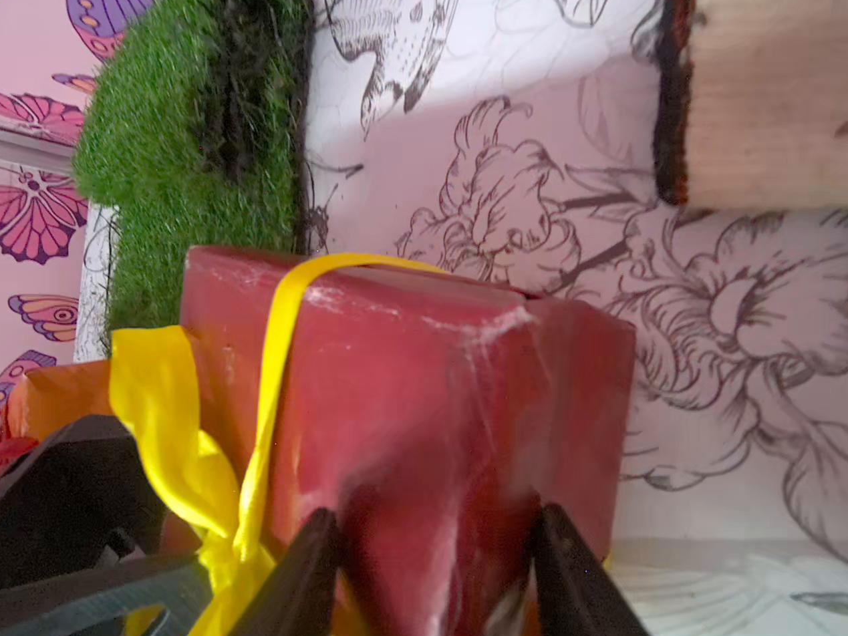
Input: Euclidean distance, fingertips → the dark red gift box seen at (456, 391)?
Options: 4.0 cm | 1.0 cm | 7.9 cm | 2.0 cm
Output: 4.0 cm
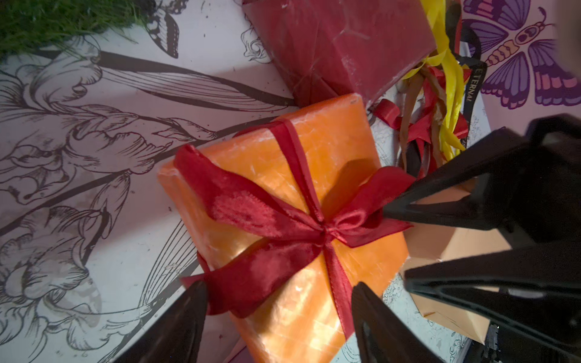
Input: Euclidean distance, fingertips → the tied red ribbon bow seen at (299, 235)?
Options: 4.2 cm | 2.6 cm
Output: 2.6 cm
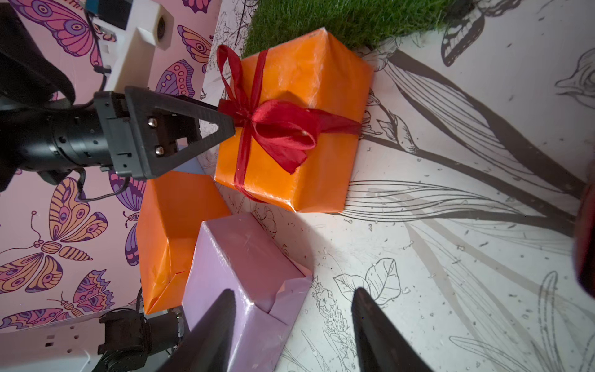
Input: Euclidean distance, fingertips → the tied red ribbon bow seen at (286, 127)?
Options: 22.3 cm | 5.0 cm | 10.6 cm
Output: 10.6 cm
